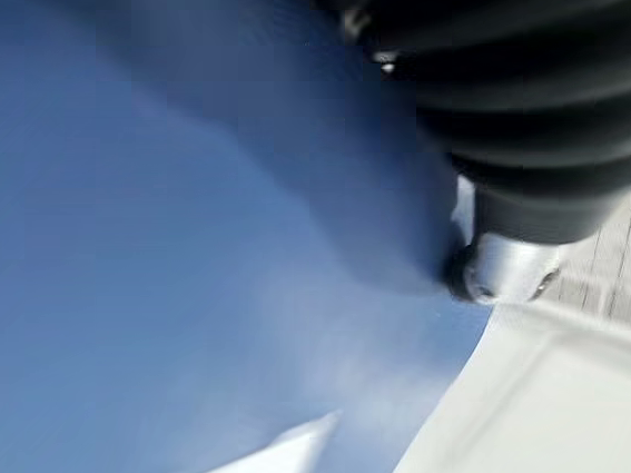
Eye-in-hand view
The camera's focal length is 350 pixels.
> i need the depth for the spot at (365, 203)
(in centimeters)
7.6
> Is the spot at (360, 282) out past 8 cm from the camera? Reply YES or NO.
YES
> From where this photo was taken, how far away is the spot at (66, 79)? (in centimeters)
4.1
> From the camera's viewpoint, is the spot at (440, 367) closer in than the spot at (248, 459)? Reply YES or NO.
NO
> i need the depth for the spot at (376, 326)
(in centimeters)
13.2
> How far would I have to move to get from the spot at (365, 203) to the spot at (440, 367) in a straight line? (in centimeters)
8.2
> Distance of the spot at (106, 114) from the lens? (in centimeters)
4.5
